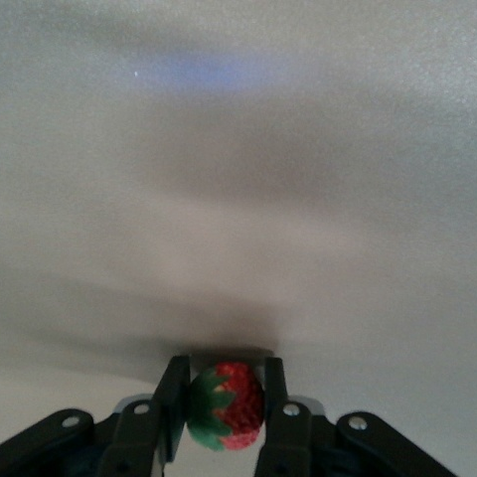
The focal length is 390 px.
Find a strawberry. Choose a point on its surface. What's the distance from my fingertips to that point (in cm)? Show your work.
Where the fingertips would meet: at (228, 380), depth ≈ 16.4 cm
Strawberry: at (226, 393), depth ≈ 13.9 cm
Ahead = object depth - fingertip depth = 13.9 - 16.4 = -2.5 cm
Right of the fingertips ≈ 0.1 cm
Down from the fingertips ≈ -0.4 cm
Total distance = √(ahead² + right² + down²) = √((-2.5)² + 0.1² + (-0.4)²) = 2.5 cm
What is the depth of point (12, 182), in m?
0.127
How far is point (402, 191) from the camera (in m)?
0.129
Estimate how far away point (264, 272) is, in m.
0.142
